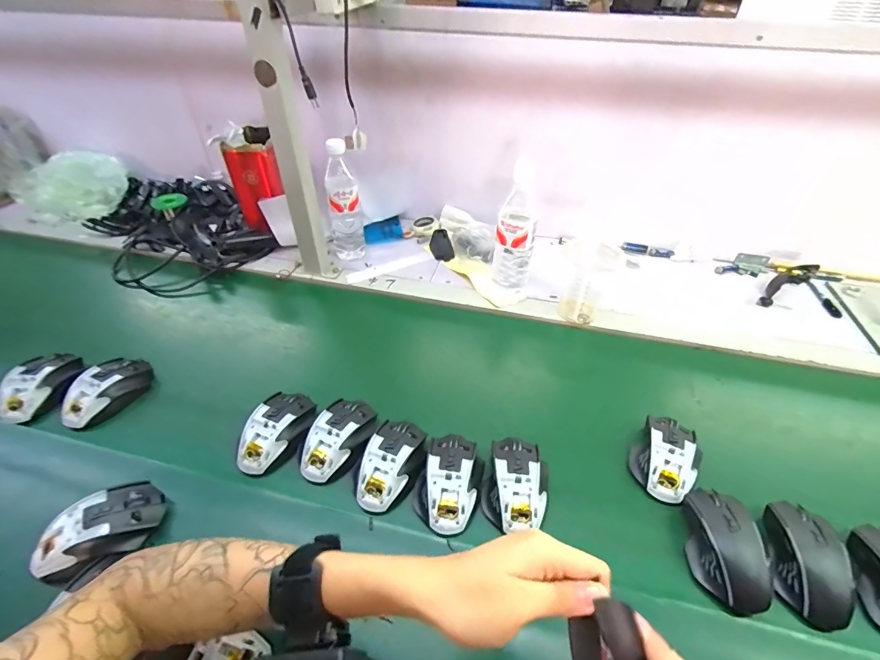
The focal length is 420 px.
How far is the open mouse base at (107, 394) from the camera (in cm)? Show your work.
Edge pixels: (61, 422), (147, 362)
Actual size ≈ 15.0 cm
Size in pixels = √((147 - 61)² + (422 - 362)²) = 105 px
Distance from the camera = focal length × actual size / size in pixels = 420 × 15.0 / 105 = 60.0 cm
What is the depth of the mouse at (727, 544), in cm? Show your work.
Edge pixels: (700, 488), (740, 615)
Actual size ≈ 14.0 cm
Size in pixels = √((740 - 700)² + (615 - 488)²) = 133 px
Distance from the camera = focal length × actual size / size in pixels = 420 × 14.0 / 133 = 44.2 cm
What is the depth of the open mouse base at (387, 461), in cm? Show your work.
Edge pixels: (413, 423), (359, 506)
Actual size ≈ 12.1 cm
Size in pixels = √((413 - 359)² + (506 - 423)²) = 99 px
Distance from the camera = focal length × actual size / size in pixels = 420 × 12.1 / 99 = 51.3 cm
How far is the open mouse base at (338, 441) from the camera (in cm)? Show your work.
Edge pixels: (366, 403), (300, 473)
Actual size ≈ 12.4 cm
Size in pixels = √((366 - 300)² + (473 - 403)²) = 96 px
Distance from the camera = focal length × actual size / size in pixels = 420 × 12.4 / 96 = 54.2 cm
